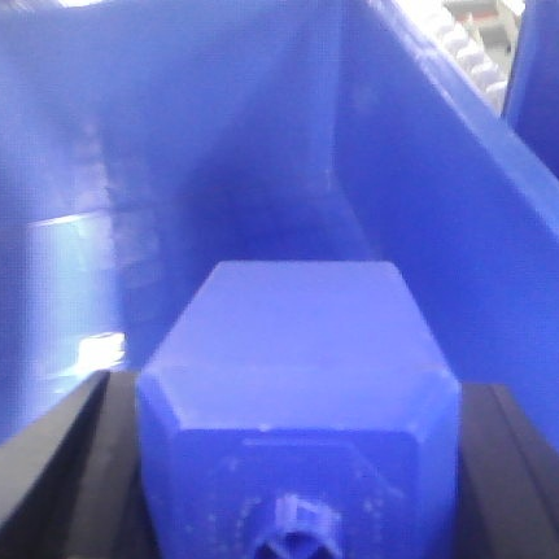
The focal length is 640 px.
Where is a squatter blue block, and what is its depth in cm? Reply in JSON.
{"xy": [298, 394], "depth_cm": 8.1}
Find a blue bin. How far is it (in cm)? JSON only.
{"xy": [84, 154], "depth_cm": 47.4}
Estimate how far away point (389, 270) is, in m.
0.13
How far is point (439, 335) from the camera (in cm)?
38.0
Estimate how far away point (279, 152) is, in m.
0.51
